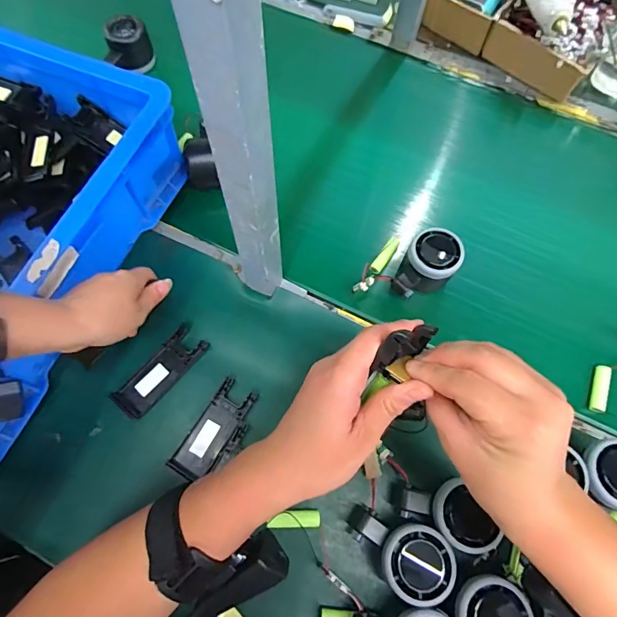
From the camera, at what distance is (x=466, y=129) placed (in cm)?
64.1

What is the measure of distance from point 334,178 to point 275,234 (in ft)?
0.746

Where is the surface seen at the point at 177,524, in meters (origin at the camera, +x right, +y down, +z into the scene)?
(-0.084, 0.138, 0.265)

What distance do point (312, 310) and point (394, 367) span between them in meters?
0.217

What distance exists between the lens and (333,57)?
1.966ft

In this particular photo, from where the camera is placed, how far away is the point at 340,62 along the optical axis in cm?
60.1

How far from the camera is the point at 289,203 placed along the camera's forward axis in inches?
20.97

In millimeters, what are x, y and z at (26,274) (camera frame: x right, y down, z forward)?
(-236, -29, 350)

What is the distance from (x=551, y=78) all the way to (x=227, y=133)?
544 mm

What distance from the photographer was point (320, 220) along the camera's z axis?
553 mm

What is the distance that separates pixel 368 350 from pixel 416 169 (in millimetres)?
437

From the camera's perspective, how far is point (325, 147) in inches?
22.66

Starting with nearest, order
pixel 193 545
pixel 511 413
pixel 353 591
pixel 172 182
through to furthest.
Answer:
pixel 511 413 → pixel 193 545 → pixel 353 591 → pixel 172 182

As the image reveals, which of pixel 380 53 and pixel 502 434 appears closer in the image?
pixel 502 434

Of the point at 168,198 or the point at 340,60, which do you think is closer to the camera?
the point at 168,198

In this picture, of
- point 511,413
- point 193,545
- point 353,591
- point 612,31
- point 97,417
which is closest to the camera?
point 511,413

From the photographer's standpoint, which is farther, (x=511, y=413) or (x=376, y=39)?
(x=376, y=39)

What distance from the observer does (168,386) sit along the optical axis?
1.442ft

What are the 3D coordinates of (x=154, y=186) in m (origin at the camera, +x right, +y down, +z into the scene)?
(-0.180, -0.142, 0.493)

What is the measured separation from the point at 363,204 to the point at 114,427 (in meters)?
0.412

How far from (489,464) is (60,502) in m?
0.406

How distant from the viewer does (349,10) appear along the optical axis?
0.662 metres

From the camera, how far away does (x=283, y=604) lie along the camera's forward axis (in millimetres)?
367
